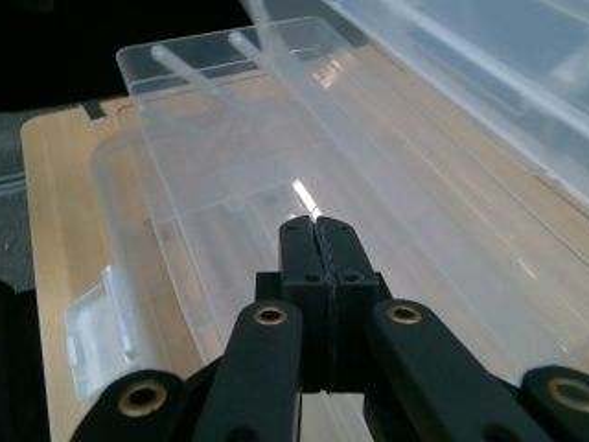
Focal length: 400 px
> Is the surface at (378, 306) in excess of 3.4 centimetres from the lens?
yes
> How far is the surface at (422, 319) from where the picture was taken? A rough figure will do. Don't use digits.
seven centimetres
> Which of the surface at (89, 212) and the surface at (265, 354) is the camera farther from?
the surface at (89, 212)
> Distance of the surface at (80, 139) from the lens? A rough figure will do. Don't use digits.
forty-eight centimetres
